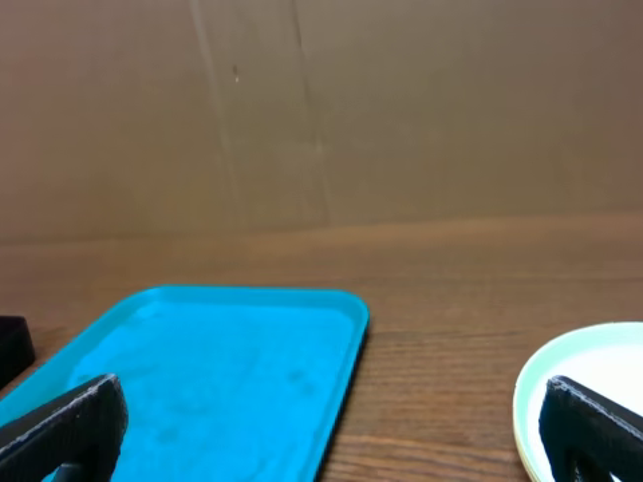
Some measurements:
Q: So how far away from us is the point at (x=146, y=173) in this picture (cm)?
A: 70.4 cm
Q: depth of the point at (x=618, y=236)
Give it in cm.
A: 49.3 cm
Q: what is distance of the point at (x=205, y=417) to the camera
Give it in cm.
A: 34.4 cm
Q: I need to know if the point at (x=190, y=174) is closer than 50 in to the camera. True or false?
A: True
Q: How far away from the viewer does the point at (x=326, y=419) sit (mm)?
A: 319 mm
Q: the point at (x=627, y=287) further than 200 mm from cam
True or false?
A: True
